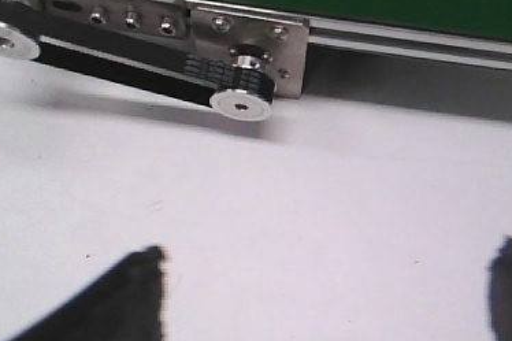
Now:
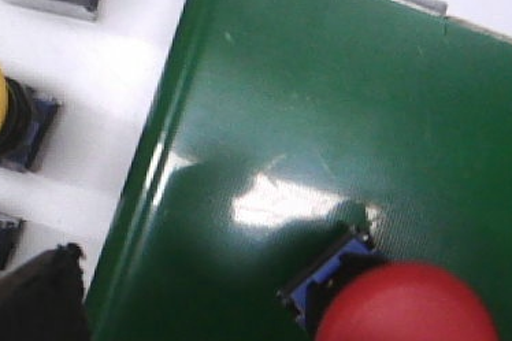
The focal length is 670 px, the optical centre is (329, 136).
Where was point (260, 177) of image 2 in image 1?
out of view
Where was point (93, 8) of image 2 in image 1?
out of view
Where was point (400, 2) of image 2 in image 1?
out of view
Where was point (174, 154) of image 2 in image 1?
out of view
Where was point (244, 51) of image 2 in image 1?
out of view
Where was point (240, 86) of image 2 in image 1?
out of view
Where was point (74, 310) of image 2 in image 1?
on the gripper
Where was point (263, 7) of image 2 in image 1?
out of view
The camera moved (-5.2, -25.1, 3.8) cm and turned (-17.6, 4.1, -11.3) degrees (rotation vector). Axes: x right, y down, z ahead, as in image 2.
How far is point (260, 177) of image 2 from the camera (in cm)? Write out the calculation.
Match in image 1: out of view, so can't triangulate
Depth by eye ≈ 20.4 cm
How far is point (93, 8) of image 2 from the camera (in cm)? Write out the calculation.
Match in image 1: out of view, so can't triangulate
Depth by eye ≈ 25.1 cm
